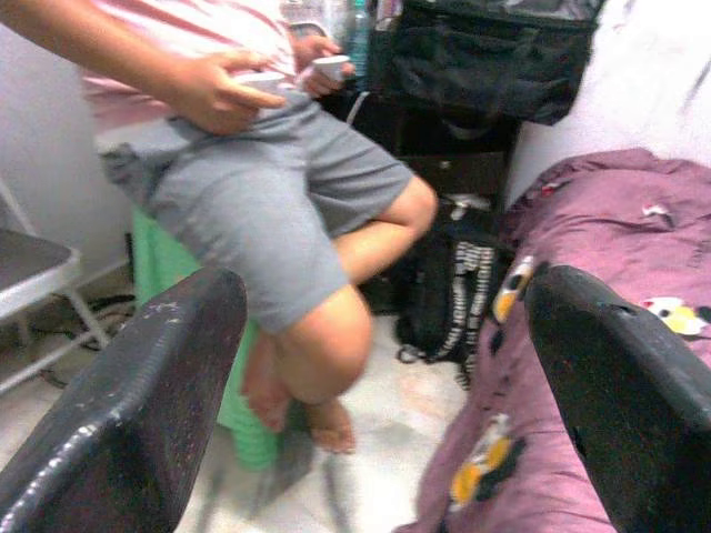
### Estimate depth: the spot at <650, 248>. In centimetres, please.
I'd estimate 99.9 centimetres.

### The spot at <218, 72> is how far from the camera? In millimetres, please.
It's 529 millimetres away.

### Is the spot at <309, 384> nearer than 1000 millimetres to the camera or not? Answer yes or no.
Yes

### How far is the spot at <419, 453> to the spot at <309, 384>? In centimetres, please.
Just about 48.8 centimetres.

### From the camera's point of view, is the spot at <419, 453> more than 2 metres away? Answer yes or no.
No

